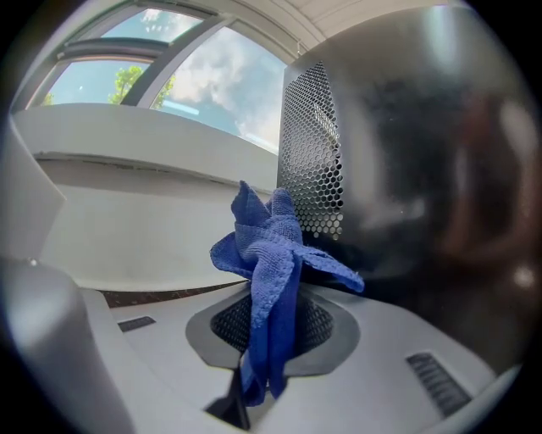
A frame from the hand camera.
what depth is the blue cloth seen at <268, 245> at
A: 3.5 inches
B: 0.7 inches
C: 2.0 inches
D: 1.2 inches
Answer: A
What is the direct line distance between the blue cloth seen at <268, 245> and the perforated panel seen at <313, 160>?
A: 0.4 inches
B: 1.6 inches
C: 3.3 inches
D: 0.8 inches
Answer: C
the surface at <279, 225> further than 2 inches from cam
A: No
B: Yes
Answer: B
